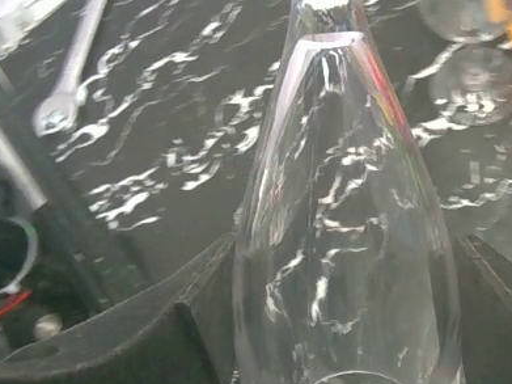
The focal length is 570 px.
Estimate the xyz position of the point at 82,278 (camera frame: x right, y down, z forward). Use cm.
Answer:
(-13.6, 6.9, 49.2)

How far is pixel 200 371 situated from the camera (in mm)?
106

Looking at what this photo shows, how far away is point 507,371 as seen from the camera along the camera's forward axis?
8.7 cm

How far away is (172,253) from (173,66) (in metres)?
0.178

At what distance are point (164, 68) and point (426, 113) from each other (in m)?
0.248

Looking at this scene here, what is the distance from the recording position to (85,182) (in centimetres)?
52.6

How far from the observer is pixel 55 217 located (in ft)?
1.727

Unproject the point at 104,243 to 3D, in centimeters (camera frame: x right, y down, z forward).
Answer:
(-12.1, 4.1, 49.7)

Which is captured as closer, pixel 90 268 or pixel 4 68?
pixel 90 268

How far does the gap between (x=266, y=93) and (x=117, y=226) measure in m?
0.165

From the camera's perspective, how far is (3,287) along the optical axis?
49.2 cm

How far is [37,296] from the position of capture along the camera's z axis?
499 mm

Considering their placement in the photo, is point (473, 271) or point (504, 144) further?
point (504, 144)

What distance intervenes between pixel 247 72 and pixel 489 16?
0.812 feet

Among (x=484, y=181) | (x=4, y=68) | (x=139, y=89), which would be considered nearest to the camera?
(x=484, y=181)

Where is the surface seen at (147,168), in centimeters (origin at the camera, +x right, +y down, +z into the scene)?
(-8.9, -2.1, 50.7)

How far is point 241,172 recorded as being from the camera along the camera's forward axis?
18.53 inches

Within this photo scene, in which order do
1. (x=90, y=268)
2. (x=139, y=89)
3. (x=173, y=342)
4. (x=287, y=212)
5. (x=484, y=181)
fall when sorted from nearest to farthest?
(x=173, y=342)
(x=287, y=212)
(x=484, y=181)
(x=90, y=268)
(x=139, y=89)

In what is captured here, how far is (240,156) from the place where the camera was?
47.7 centimetres

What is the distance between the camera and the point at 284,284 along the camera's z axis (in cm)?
12.3

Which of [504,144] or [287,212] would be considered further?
[504,144]

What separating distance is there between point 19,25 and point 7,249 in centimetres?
28.9
